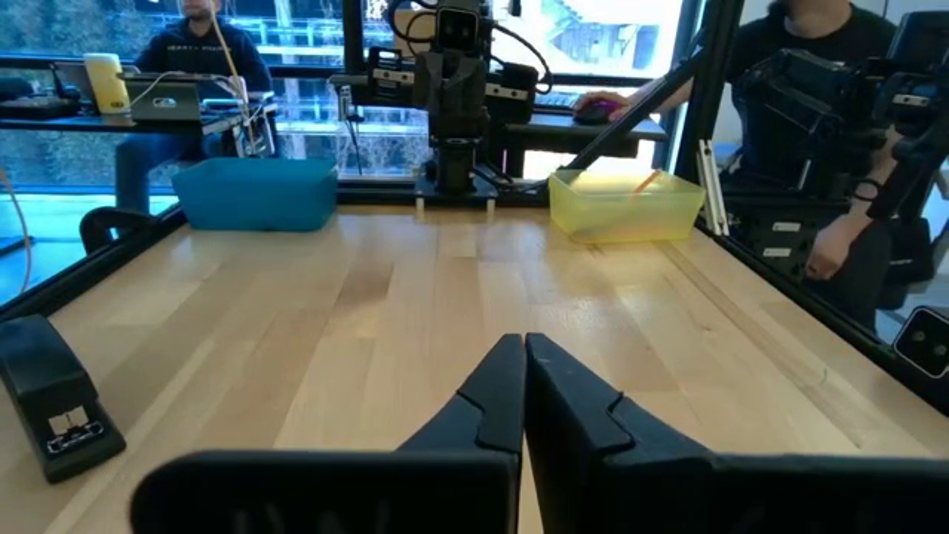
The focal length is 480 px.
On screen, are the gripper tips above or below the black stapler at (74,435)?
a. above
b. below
a. above
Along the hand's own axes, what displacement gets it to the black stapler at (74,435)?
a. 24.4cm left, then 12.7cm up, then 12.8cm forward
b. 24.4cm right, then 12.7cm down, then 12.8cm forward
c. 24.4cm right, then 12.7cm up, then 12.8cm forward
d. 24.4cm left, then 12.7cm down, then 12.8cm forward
d. 24.4cm left, then 12.7cm down, then 12.8cm forward
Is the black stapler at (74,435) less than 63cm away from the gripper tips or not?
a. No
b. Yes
b. Yes
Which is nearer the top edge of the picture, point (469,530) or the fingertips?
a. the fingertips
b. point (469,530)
a. the fingertips
